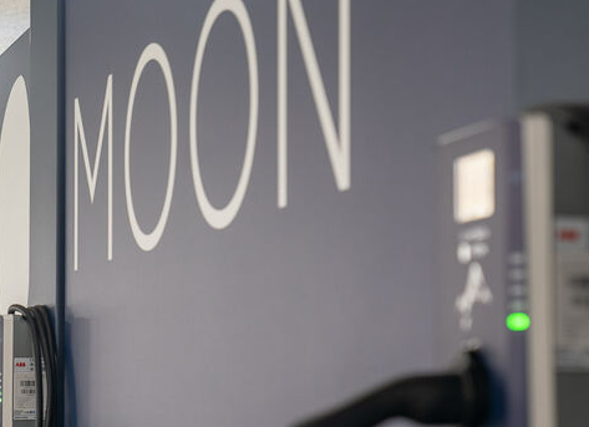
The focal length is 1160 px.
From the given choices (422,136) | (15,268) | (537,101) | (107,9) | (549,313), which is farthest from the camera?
(15,268)

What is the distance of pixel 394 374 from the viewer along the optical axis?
4.13 feet

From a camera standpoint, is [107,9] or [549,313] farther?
[107,9]

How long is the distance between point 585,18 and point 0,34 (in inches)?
153

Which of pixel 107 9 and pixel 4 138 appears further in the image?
pixel 4 138

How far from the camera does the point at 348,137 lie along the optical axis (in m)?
1.37

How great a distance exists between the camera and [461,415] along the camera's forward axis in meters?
0.87

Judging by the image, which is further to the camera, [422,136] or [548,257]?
[422,136]

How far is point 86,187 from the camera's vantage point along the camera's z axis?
2279 mm

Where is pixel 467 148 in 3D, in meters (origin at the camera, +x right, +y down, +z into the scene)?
(0.14, -0.05, 0.92)

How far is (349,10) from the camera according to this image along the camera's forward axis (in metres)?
1.38

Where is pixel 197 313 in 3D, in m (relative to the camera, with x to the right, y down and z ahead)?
(-0.15, 0.15, 1.79)

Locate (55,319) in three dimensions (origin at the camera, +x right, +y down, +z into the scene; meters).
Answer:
(-0.50, 0.22, 2.42)

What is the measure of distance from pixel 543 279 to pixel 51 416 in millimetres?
1705

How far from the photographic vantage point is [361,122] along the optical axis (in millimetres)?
1346

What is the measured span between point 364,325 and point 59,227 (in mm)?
1215

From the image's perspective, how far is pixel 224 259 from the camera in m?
1.69

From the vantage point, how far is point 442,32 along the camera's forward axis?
1229 mm

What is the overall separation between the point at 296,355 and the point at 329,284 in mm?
125

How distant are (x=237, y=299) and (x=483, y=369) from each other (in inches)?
32.1

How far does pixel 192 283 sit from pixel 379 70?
614 mm

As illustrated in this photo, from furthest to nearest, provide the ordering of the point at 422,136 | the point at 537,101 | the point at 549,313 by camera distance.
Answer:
1. the point at 422,136
2. the point at 537,101
3. the point at 549,313

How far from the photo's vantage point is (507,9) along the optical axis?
113 cm
